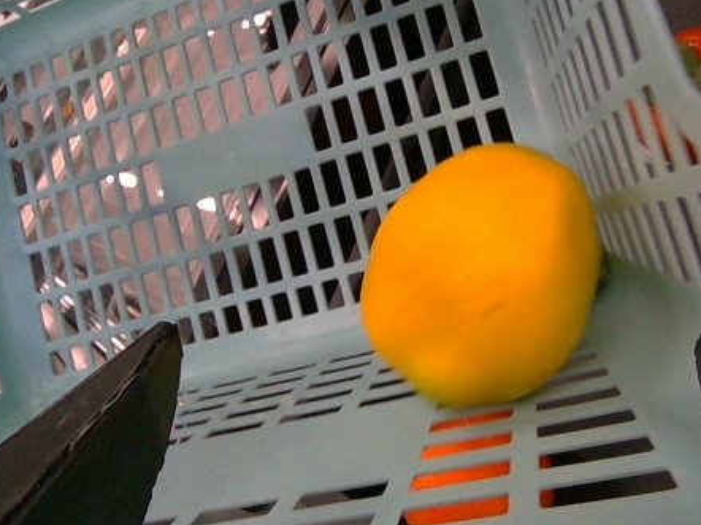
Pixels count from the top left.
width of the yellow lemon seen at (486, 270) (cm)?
8.2 centimetres
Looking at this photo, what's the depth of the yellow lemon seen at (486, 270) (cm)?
17.9 centimetres
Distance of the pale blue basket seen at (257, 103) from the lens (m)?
0.323 metres
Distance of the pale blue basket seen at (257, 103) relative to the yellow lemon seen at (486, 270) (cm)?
18.5 centimetres
